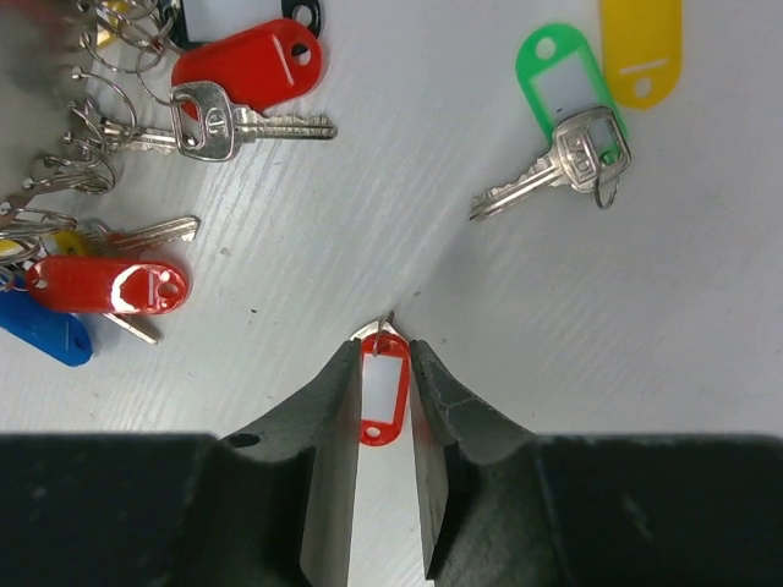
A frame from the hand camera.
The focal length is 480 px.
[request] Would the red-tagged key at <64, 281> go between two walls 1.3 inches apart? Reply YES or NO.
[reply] YES
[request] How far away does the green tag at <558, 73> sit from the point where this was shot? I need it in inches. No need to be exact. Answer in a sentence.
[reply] That's 6 inches.
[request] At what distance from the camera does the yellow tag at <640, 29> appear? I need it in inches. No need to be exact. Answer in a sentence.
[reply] It's roughly 5 inches from the lens.
